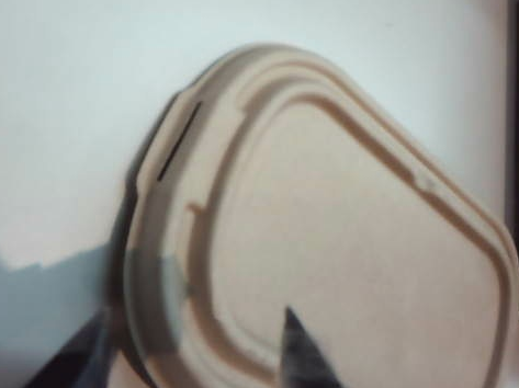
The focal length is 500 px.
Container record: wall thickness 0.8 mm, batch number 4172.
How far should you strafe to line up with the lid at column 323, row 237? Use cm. right: 3.4 cm
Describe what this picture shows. A beige container with rounded corners and a raised rim lies on a pale surface, with two dark pointed gripper tips at the bottom of the view.
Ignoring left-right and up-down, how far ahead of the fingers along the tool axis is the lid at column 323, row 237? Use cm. 6.1 cm
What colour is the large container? The container is beige.
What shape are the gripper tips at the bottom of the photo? Pointed, roughly triangular
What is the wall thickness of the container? The container's wall thickness is 0.8 mm.
